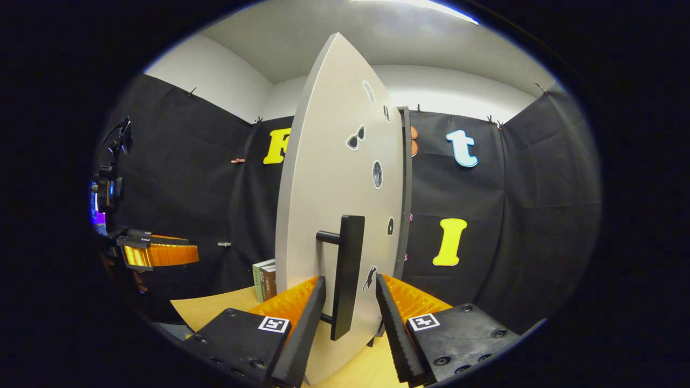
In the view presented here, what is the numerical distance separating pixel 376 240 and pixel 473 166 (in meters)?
0.90

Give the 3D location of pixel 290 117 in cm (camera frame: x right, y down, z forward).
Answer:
(-39.1, -64.8, 105.2)

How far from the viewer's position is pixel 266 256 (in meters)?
0.97

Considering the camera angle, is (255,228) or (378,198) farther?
(255,228)

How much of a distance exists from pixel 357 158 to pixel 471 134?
104.2cm

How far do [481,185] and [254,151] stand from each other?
1505 mm

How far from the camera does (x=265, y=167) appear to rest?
1.04m

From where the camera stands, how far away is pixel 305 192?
13.6 centimetres

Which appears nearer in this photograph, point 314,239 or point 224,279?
point 314,239

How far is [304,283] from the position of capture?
122 mm

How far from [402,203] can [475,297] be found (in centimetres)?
100.7

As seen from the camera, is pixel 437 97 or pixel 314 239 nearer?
pixel 314 239

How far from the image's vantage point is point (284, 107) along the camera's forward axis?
4.563 ft

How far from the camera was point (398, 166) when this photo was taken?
1.242ft

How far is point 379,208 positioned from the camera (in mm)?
277

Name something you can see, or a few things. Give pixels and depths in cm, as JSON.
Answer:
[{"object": "door handle", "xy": [347, 275], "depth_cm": 13.5}]

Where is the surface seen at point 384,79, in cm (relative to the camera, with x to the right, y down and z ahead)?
(30.9, -109.5, 107.1)

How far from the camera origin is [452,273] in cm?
76.4
